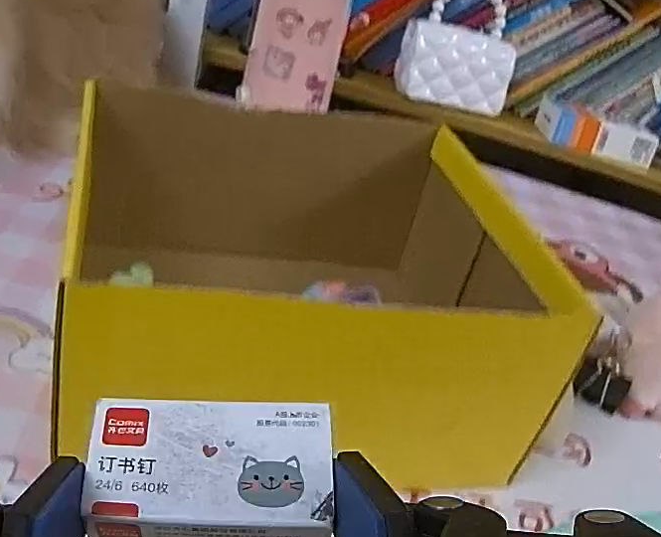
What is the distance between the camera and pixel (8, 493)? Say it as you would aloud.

three hundred millimetres

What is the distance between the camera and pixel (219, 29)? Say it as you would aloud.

eight hundred nine millimetres

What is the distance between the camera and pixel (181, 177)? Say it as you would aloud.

four hundred sixty-eight millimetres

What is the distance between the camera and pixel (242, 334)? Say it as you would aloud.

two hundred eighty-two millimetres

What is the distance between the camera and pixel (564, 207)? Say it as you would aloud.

seven hundred fifty-six millimetres

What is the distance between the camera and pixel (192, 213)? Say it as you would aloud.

four hundred eighty-five millimetres

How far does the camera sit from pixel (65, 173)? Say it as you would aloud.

five hundred fifty millimetres

